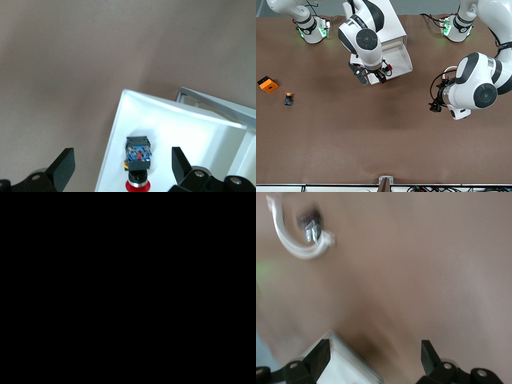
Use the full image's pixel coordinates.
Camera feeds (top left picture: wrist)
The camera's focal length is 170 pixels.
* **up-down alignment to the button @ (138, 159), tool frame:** Down: 4.5cm.
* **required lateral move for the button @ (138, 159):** Right.
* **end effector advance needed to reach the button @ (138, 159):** 6.2cm.
